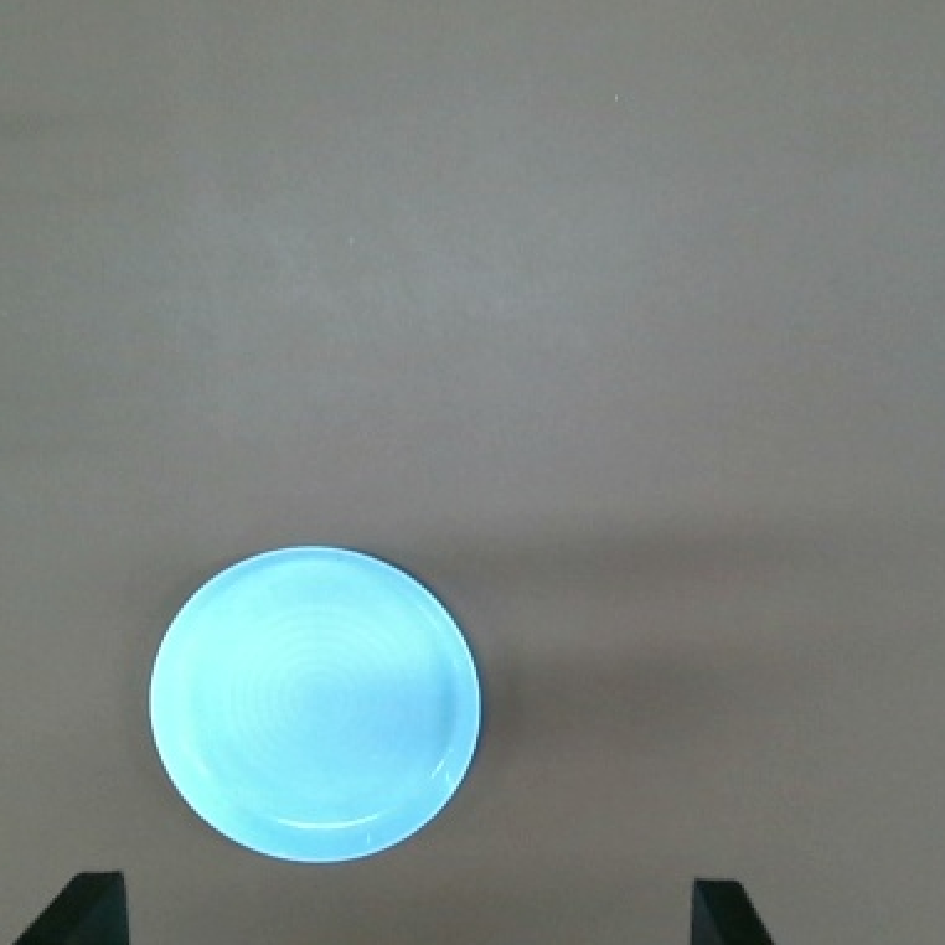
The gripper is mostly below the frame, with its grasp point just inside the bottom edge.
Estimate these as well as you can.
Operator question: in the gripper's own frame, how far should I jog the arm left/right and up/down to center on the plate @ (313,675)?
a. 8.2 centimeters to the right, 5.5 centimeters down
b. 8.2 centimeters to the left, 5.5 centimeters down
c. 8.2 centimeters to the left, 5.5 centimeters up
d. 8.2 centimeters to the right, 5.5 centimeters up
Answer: b
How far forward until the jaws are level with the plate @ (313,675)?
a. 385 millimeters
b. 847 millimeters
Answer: a
